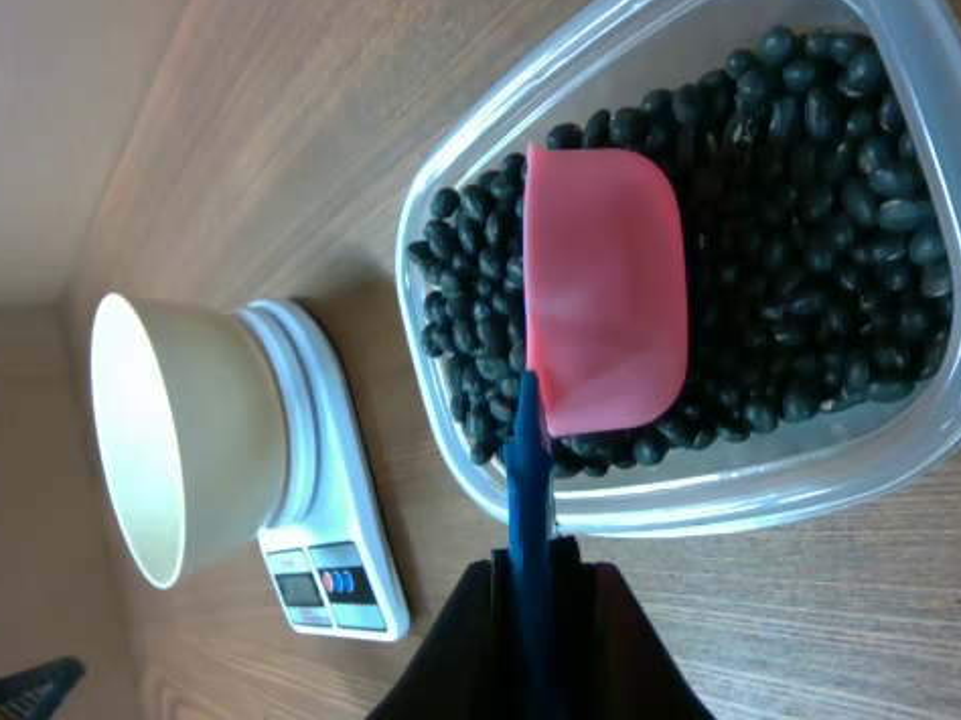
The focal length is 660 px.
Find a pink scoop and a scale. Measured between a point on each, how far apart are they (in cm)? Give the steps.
Pink scoop: at (603, 222), depth ≈ 13.9 cm
Scale: at (323, 544), depth ≈ 39.7 cm
Gap in the image plane ≈ 20.6 cm
Depth gap = 39.7 - 13.9 = 25.8 cm
Straight-line distance = sqrt(gap in the image plane^2 + depth gap^2) = sqrt(20.6^2 + 25.8^2) = 33.0 cm
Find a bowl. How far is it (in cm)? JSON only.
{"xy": [643, 39], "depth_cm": 14.7}
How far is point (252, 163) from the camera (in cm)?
44.6
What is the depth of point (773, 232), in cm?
16.5
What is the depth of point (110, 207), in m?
0.716
